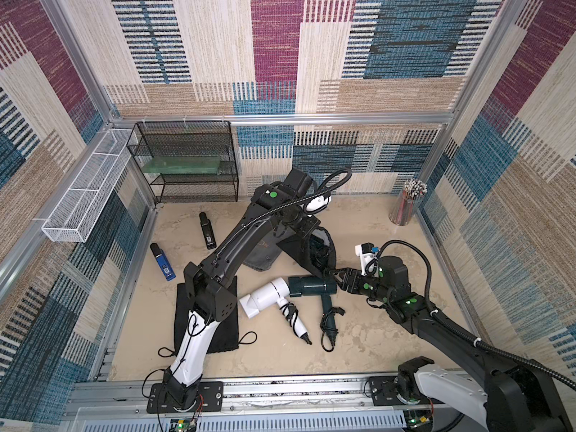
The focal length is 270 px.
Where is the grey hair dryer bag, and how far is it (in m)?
(261, 256), 1.028 m
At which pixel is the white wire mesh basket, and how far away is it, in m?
(73, 216), 0.720 m
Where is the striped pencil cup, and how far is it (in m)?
(402, 213), 1.080 m
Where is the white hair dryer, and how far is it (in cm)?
(264, 294), 88.9 cm
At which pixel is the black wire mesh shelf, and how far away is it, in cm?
(180, 161), 108.9 cm
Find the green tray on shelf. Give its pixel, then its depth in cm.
(163, 165), 100.6 cm
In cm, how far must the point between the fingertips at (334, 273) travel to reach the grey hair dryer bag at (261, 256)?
29.8
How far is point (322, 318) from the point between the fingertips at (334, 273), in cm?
15.0
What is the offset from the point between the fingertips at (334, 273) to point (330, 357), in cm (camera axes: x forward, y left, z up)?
-3.0, 1.7, -24.6
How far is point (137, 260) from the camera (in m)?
1.08
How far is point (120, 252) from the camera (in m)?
1.02
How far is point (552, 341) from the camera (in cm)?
66.1
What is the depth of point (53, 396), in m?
0.70
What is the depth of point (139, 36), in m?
0.76
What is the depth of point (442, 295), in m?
0.95
